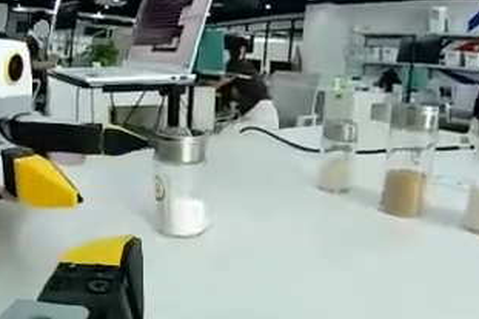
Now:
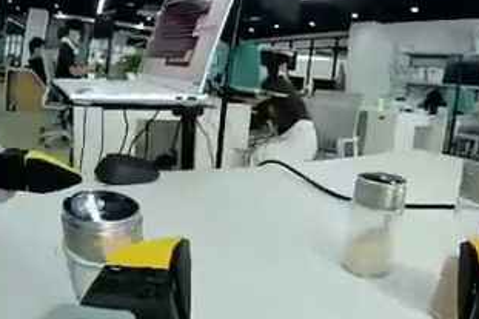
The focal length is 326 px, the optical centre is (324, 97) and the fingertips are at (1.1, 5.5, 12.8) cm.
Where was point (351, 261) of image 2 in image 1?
[326, 183]
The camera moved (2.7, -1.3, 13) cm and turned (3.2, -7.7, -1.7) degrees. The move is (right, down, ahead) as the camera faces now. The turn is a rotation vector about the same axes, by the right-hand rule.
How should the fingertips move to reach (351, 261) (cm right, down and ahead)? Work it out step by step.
Match in image 1: (326, 183)
Lens distortion: too large to triangulate
Depth ≈ 25.7 cm
Right of the camera ≈ 2.4 cm
Down from the camera ≈ 14.2 cm
Offset = (right, down, depth) - fingertips = (2.4, 14.2, 25.7) - (1.1, 5.5, 12.8) = (1.3, 8.7, 12.9) cm
Would the fingertips close on that exact spot? no
